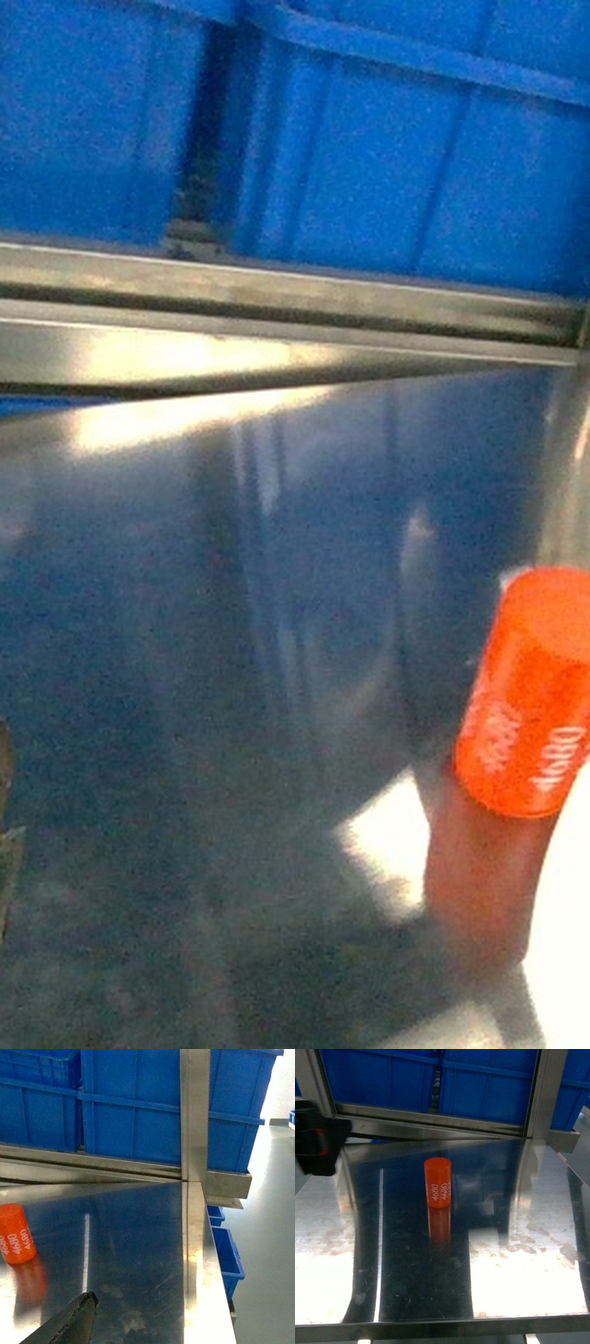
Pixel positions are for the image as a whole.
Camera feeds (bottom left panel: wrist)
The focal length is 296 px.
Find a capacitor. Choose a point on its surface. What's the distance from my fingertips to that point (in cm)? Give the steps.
Where the fingertips would meet: pixel (214, 1300), depth ≈ 10.1 cm
Capacitor: pixel (12, 1234), depth ≈ 43.7 cm
Forward = object depth - fingertip depth = 43.7 - 10.1 = 33.6 cm
Right of the fingertips ≈ -27.1 cm
Down from the fingertips ≈ -2.2 cm
Distance = sqrt(forward^2 + right^2 + down^2) = sqrt(33.6^2 + (-27.1)^2 + (-2.2)^2) = 43.2 cm
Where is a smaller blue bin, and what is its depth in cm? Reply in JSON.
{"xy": [227, 1258], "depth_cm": 126.0}
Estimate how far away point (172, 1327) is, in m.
0.36
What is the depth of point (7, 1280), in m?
0.43
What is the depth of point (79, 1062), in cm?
77.2
